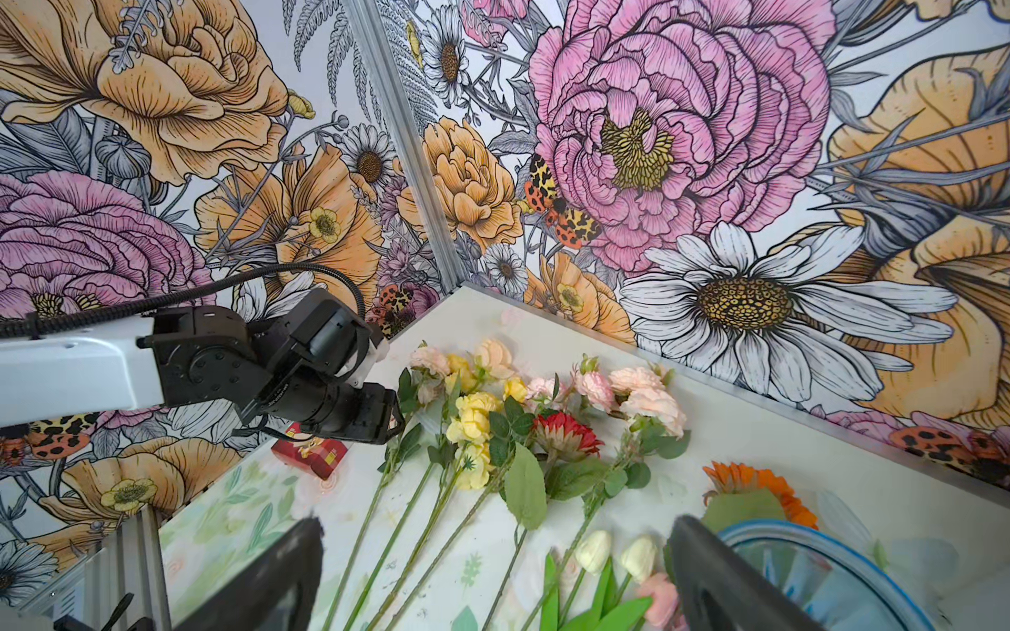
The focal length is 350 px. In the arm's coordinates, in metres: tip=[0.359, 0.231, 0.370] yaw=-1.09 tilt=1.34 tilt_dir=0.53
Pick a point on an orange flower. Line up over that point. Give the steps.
Orange flower: pixel (738, 478)
Spot straight below the gripper: below the picture
Offset right in the picture ≈ 0.189 m
Offset up in the picture ≈ 0.151 m
Picture right, in the arm's axes = (cos(yaw), sin(yaw)) = (cos(-1.09), sin(-1.09)) = (0.462, -0.887)
Picture up, in the arm's axes = (-sin(yaw), cos(yaw)) = (0.887, 0.462)
Move = offset right × picture right + offset up × picture up = 0.189 × (0.462, -0.887) + 0.151 × (0.887, 0.462) = (0.221, -0.098) m
Target = tip + move = (0.359, 0.231) + (0.221, -0.098) = (0.580, 0.133) m
Length of the move = √(0.221² + (-0.098)²) = 0.242 m
Lined up before moving (within 0.02 m)? 0.242 ≥ 0.02, so no
